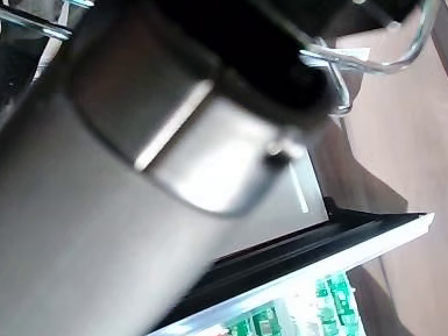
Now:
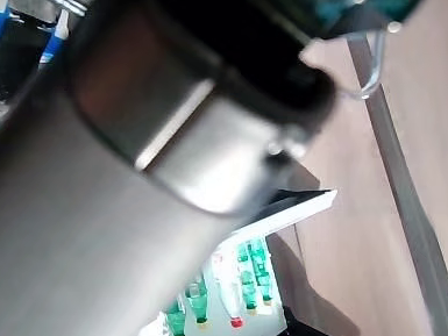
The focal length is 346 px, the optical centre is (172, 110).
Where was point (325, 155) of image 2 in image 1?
[413, 171]
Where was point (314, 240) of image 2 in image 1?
[407, 271]
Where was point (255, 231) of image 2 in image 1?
[335, 264]
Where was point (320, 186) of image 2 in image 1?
[408, 208]
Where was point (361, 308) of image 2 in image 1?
out of view
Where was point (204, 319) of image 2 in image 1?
out of view
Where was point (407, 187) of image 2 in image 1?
out of view
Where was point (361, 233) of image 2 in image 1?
out of view
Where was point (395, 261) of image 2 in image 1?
out of view
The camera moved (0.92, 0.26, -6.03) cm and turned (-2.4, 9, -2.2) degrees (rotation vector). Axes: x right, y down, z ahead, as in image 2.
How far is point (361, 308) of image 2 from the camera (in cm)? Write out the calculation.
Match in image 1: out of view, so can't triangulate
Estimated depth ~ 114.5 cm
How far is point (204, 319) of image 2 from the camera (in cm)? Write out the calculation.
Match in image 1: out of view, so can't triangulate
Estimated depth ~ 84.5 cm
